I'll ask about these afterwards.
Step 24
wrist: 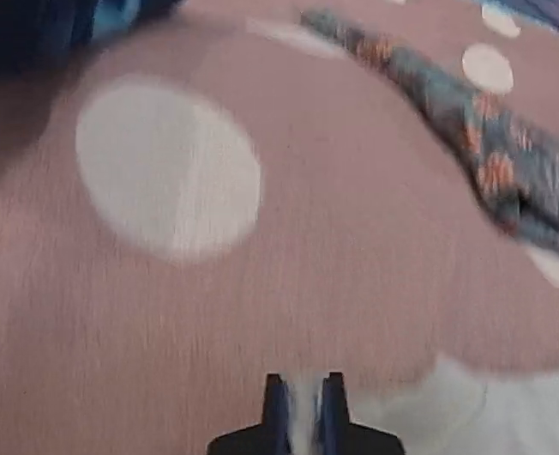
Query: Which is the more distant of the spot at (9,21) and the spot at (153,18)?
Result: My answer is the spot at (153,18).
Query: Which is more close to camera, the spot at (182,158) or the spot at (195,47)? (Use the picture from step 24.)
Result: That would be the spot at (182,158).
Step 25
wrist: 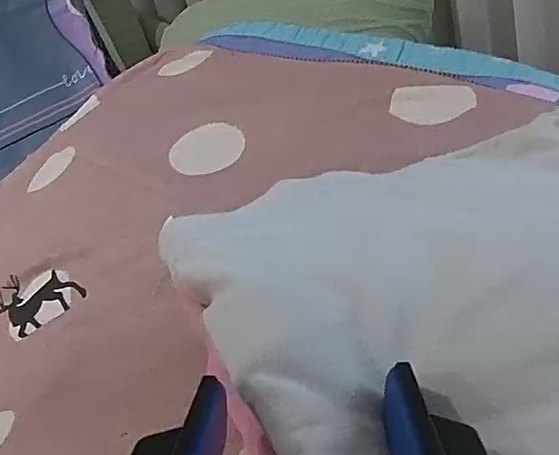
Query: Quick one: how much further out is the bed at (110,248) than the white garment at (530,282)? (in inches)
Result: The bed at (110,248) is 9.6 inches farther back.
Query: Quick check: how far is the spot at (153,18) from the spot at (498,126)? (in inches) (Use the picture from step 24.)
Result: About 6.9 inches apart.
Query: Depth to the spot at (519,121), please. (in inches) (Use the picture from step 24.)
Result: About 12.0 inches.
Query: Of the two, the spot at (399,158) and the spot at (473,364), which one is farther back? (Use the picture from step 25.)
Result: That's the spot at (399,158).
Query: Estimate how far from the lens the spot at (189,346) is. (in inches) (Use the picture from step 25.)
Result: I'd estimate 9.3 inches.
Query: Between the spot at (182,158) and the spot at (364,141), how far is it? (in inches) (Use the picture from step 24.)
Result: Close to 3.5 inches.
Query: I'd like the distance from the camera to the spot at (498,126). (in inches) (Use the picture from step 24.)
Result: 10.0 inches from the camera.
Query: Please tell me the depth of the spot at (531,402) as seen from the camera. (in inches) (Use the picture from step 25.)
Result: About 4.3 inches from the camera.
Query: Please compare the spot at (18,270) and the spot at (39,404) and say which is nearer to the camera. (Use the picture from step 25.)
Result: The spot at (39,404), by the look of it.
